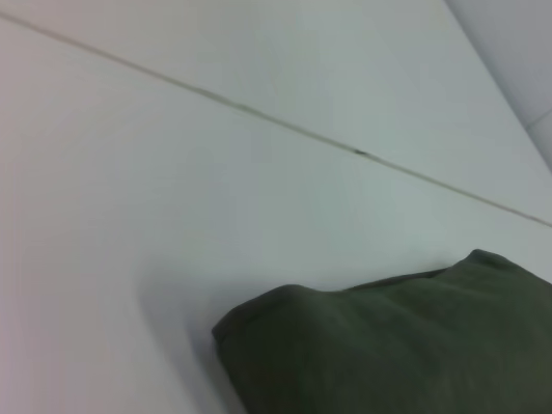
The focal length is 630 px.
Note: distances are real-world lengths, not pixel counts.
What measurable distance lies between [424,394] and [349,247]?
133 mm

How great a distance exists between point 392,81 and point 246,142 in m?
0.278

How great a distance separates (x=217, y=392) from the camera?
23.0cm

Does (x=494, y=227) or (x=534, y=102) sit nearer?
(x=494, y=227)

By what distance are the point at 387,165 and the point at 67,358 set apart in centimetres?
31.7

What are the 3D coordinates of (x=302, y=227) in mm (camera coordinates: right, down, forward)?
(14, 11, 336)

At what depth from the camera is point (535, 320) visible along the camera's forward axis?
0.311 meters

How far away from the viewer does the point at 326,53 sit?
1.655 feet

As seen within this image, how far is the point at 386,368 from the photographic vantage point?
0.234m

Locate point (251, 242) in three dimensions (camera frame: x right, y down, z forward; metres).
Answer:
(-0.012, 0.017, 0.298)

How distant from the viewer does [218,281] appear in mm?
266

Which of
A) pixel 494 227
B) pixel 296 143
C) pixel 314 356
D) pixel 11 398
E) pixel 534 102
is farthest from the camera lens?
pixel 534 102

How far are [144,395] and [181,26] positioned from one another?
0.229 metres

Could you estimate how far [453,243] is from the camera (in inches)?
18.40

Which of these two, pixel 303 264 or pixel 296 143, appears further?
pixel 296 143

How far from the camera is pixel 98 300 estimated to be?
219 millimetres

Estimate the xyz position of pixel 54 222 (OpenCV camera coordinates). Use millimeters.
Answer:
(-78, 6, 226)

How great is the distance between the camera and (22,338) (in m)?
0.192

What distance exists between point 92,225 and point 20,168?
0.105ft

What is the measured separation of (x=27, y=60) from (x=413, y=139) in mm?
347

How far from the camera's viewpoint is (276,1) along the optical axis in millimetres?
493

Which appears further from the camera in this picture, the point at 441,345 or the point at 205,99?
the point at 205,99

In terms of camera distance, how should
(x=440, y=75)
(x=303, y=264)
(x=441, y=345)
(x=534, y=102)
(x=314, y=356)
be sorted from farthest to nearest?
(x=534, y=102), (x=440, y=75), (x=303, y=264), (x=441, y=345), (x=314, y=356)
